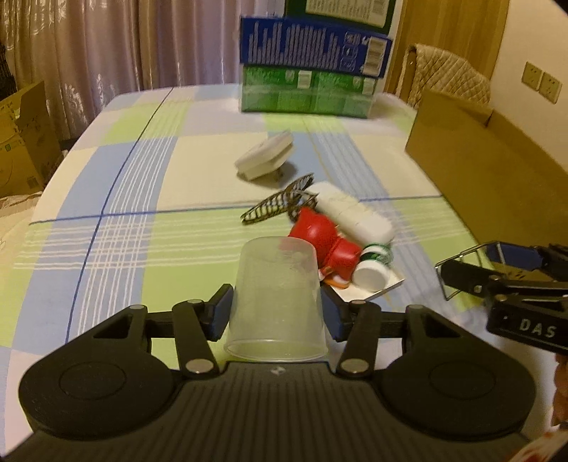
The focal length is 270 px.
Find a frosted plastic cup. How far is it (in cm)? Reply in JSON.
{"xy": [277, 316], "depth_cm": 11.6}
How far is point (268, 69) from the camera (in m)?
0.407
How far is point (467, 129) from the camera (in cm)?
27.1
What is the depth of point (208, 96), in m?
0.522
